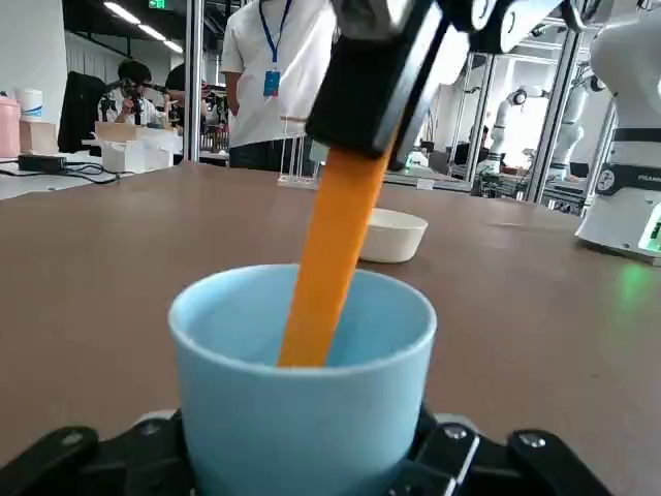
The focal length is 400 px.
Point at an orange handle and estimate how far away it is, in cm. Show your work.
Pixel: (333, 258)
Edge pixels: (303, 249), (356, 265)
Apparent size = √((356 - 303)² + (265 - 249)²) = 55 px
Physical size ≈ 1.5 cm
Depth = focal length × physical size / apparent size = 400 × 1.5 / 55 = 10.9 cm
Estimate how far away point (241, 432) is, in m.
0.079
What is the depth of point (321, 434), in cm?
7.7
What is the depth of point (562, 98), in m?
1.369
